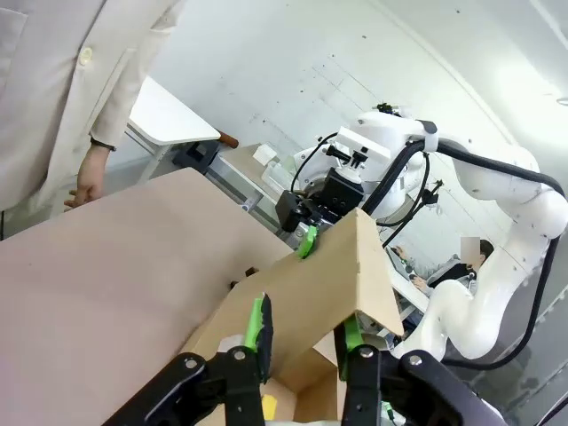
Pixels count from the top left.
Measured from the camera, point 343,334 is 13.1 centimeters away.
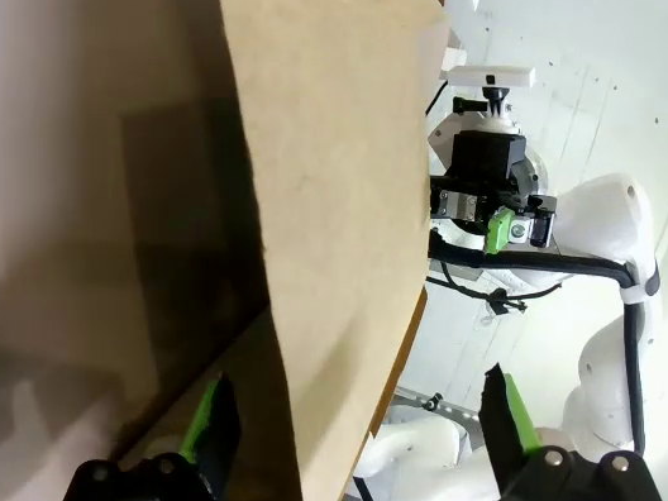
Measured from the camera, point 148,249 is 15.0 centimeters away.
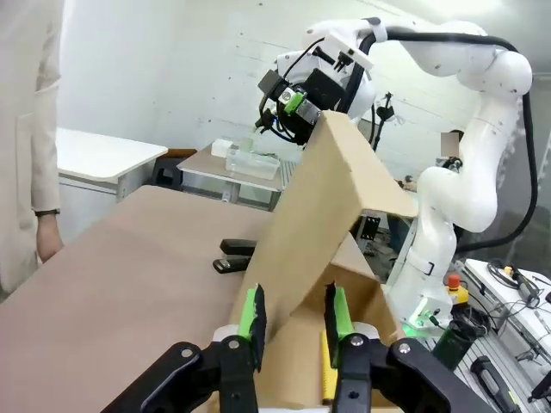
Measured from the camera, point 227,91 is 286.4 centimeters away.
